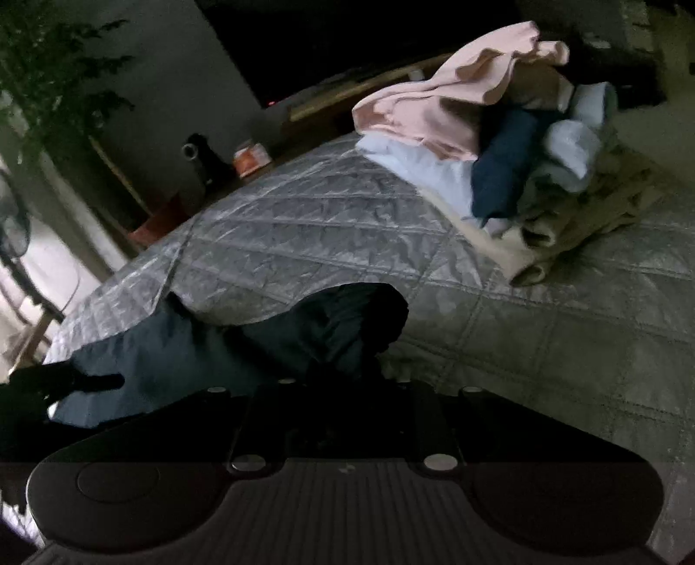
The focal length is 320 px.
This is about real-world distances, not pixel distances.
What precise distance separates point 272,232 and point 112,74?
120.4cm

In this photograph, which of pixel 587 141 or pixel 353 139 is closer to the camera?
pixel 587 141

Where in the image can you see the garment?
[338, 325]

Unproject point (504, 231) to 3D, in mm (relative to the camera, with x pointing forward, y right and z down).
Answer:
(170, 90, -37)

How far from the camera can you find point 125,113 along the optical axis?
97.8 cm

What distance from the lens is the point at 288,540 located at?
0.120 ft

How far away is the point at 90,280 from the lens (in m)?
1.04

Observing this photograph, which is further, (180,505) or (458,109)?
(458,109)

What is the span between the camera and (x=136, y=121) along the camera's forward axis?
101.8cm

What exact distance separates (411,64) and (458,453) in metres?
1.03

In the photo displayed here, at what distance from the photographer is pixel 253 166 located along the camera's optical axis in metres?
1.02

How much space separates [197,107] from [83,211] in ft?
2.04

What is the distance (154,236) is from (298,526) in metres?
1.19

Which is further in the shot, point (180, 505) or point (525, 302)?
point (525, 302)

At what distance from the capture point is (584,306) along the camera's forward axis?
0.15 m

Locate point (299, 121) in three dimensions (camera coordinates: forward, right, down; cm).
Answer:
(82.5, -13.9, -49.5)

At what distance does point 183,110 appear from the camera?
3.447ft

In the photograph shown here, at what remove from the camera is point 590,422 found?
109 mm
